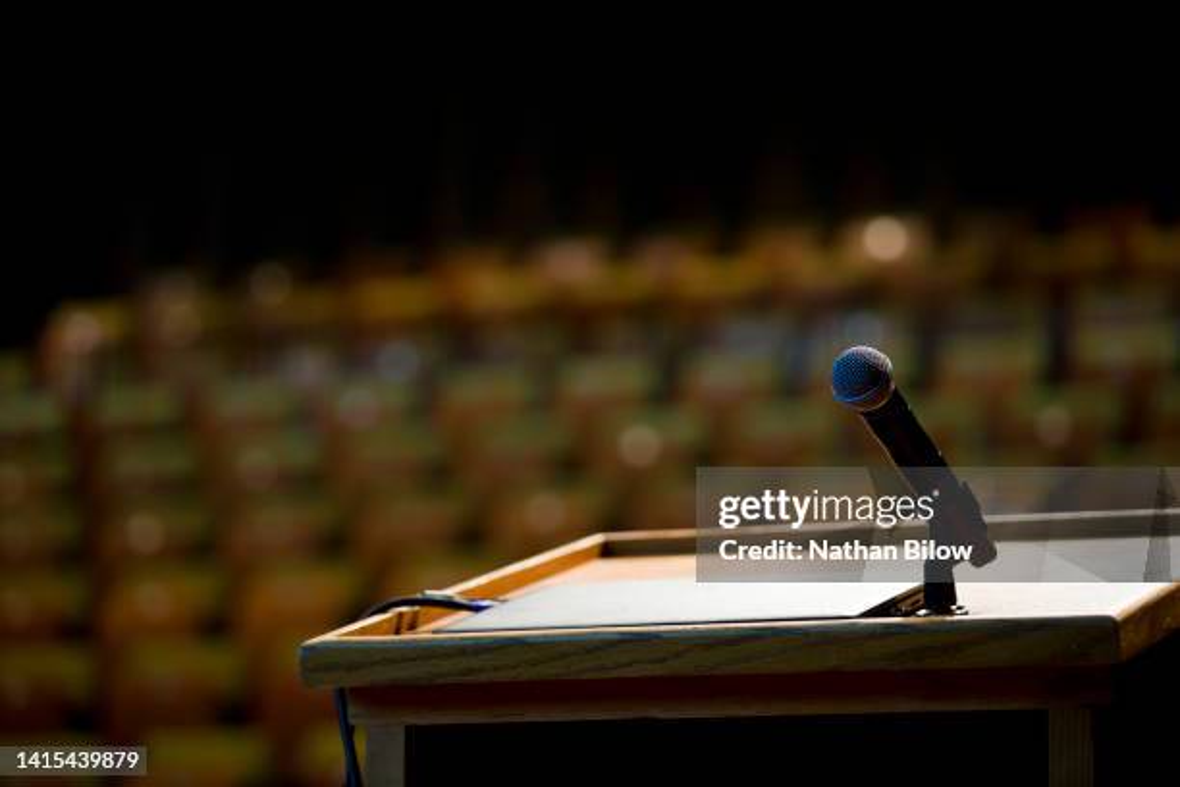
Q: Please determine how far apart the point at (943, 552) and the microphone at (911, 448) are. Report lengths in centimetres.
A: ~6.6 cm.
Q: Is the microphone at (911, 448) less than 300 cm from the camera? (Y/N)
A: Y.
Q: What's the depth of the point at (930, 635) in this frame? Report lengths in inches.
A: ~50.4 in.
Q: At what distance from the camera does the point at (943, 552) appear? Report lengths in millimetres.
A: ~1366 mm.
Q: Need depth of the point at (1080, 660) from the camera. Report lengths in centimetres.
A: ~125.7 cm.
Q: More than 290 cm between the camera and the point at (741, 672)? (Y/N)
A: N.
